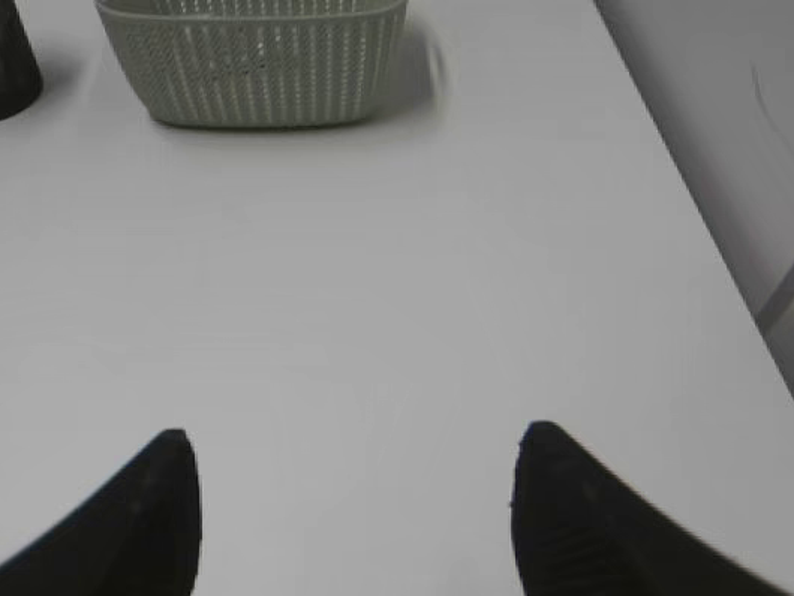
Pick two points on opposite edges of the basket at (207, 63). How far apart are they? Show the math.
True span ≈ 16.8 cm
Opposite edges: (120, 63), (390, 63)
Span in the image = 390 − 120 = 270 px
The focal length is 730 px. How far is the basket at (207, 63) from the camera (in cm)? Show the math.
Distance from the camera = focal length × true span / span in the image = 730 × 16.8 / 270 = 45.4 cm
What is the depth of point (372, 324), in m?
0.401
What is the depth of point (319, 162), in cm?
48.0
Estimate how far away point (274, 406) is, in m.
0.370
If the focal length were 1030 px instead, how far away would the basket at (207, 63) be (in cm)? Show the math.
Distance from the camera = focal length × true span / span in the image = 1030 × 16.8 / 270 = 64.1 cm
